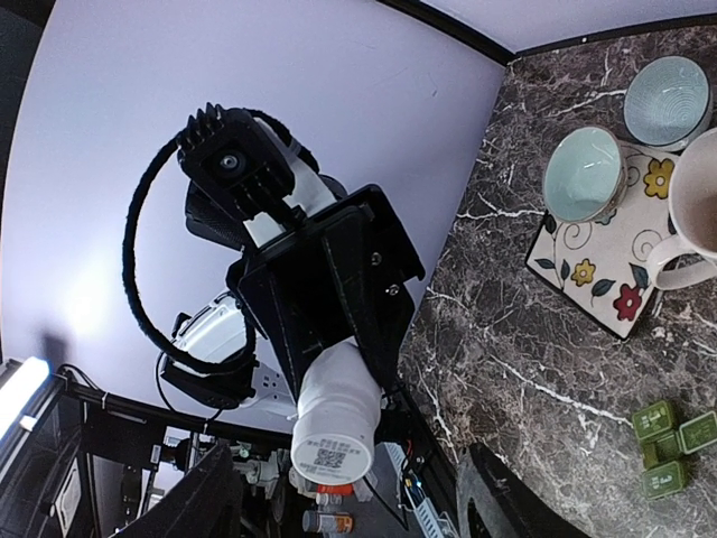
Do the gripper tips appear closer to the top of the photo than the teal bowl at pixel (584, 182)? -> no
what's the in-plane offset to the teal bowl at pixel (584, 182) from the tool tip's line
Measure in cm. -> 28.2 right and 1.3 up
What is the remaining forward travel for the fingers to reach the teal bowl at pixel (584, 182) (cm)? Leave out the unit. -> 34.0
